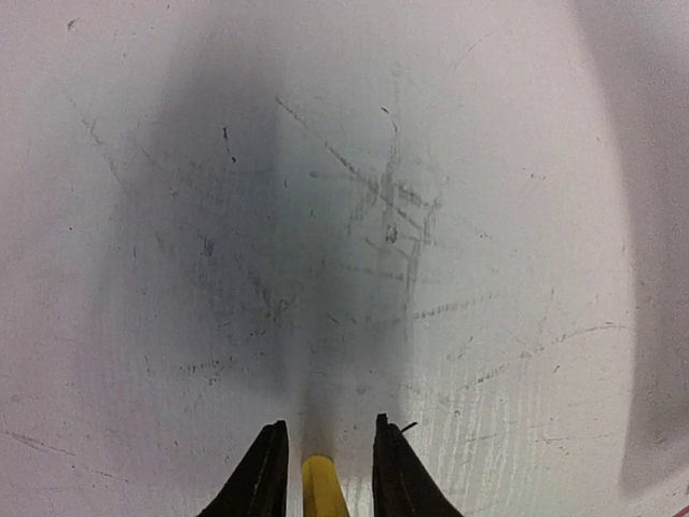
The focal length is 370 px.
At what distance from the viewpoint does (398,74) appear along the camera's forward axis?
120 mm

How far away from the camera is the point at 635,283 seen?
131mm

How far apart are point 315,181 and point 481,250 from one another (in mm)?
61

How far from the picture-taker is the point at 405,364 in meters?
0.115

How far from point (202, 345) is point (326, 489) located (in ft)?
0.188

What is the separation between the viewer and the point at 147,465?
102mm

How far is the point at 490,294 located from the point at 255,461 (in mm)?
91

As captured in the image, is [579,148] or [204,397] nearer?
[204,397]

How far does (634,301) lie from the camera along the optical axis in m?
0.130

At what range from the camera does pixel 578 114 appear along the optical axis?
5.17 inches

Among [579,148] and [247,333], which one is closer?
[247,333]

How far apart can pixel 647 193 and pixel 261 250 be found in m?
0.178

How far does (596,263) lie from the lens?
5.03 inches

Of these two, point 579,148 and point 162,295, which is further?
point 579,148

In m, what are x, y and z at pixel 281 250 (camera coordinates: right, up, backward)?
(-0.019, 0.002, -0.112)

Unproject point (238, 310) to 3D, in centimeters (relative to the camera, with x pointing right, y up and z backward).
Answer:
(-3.2, -1.6, -10.9)

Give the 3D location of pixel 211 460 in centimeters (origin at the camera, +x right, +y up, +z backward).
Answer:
(-4.4, -6.8, -10.5)

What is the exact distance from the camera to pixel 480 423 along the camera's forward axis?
117mm

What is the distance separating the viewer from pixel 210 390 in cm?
10.7

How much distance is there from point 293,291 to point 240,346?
2.4 centimetres
